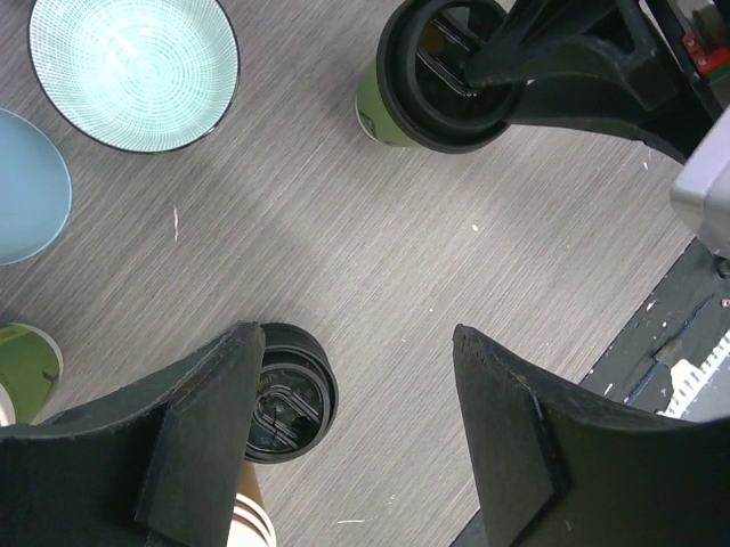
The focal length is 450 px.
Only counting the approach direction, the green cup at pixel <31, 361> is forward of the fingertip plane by 2.1 inches.
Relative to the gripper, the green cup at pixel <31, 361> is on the left.
